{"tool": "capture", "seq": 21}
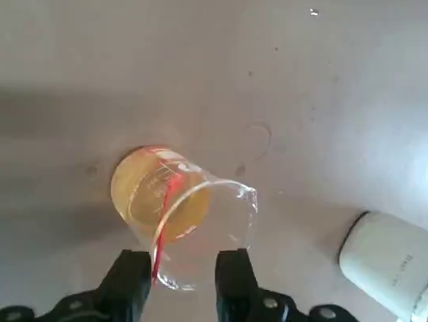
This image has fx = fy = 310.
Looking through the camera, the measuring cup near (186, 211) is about 0.250 m away.
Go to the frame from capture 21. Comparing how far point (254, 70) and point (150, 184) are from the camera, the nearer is point (150, 184).
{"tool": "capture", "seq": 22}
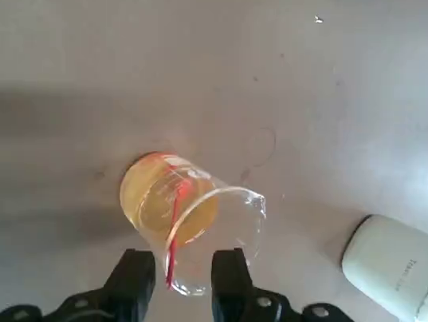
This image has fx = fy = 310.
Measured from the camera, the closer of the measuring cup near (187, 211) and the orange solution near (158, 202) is the measuring cup.
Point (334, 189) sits 0.423 m from the camera.
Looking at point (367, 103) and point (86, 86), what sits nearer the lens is point (86, 86).
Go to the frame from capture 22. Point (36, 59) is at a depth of 0.192 m.
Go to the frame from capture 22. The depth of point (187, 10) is 0.236 m.
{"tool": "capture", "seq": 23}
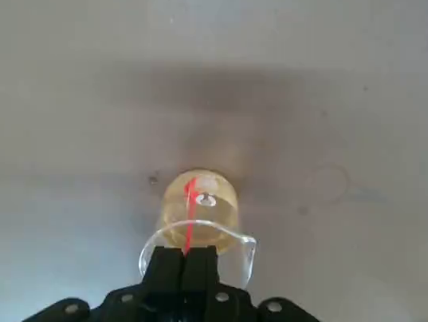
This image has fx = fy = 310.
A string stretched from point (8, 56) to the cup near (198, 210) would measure 0.202 m.
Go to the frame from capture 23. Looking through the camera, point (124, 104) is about 0.264 m away.
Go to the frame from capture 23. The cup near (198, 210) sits 0.225 m from the camera.
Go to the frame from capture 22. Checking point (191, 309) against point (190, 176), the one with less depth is point (190, 176).
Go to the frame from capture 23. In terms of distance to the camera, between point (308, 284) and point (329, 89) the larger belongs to point (308, 284).
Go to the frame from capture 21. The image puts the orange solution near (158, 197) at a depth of 0.198 m.
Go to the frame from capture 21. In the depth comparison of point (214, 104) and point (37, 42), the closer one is point (37, 42).
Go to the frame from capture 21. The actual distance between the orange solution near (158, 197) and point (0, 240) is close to 0.122 m.
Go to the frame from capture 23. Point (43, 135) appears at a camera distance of 0.276 m.
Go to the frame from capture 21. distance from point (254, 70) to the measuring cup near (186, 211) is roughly 0.145 m
